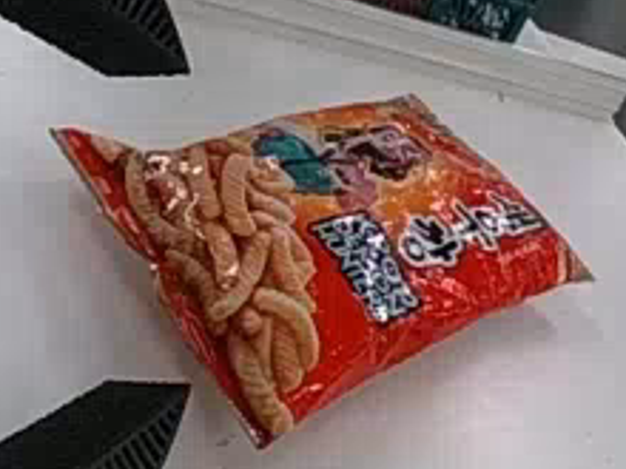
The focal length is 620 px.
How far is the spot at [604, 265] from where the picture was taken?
15.3 in
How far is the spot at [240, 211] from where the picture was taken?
9.8 in
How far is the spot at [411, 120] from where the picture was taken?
13.9 in
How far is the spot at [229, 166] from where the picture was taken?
10.5 in
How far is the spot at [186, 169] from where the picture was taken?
10.3 in
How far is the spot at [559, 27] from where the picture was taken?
138.1 in
